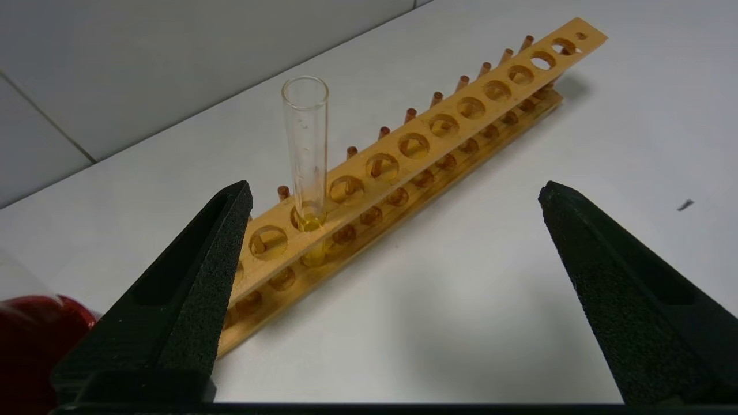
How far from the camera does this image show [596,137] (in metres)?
0.379

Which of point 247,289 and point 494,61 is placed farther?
point 494,61

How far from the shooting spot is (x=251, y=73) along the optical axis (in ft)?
1.232

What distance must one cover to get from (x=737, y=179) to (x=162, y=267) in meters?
0.497

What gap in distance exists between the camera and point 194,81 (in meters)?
0.341

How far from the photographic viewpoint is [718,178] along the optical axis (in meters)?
0.362

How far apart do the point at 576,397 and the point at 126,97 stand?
0.423 metres

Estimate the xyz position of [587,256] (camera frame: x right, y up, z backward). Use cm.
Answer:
(5.8, -1.3, -9.6)

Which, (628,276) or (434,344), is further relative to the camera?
(434,344)

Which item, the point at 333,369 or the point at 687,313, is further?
the point at 333,369

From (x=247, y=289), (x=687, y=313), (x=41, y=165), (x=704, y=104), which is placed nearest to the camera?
(x=687, y=313)

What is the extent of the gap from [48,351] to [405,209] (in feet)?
0.838

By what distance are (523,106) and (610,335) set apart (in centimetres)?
34.2

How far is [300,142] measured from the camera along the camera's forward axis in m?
0.157

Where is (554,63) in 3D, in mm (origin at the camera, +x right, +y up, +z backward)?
(157, 118, -307)

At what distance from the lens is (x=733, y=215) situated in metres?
0.342

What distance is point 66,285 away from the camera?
0.931 ft

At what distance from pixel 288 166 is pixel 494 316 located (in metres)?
0.218

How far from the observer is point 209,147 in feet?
1.147

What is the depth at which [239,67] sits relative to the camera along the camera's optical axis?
36.1 cm

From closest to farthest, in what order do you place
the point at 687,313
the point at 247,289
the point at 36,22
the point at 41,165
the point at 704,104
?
1. the point at 687,313
2. the point at 247,289
3. the point at 36,22
4. the point at 41,165
5. the point at 704,104

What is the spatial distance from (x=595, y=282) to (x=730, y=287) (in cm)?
33.3

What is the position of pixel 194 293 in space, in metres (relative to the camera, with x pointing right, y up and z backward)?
(-0.036, -0.019, -0.079)
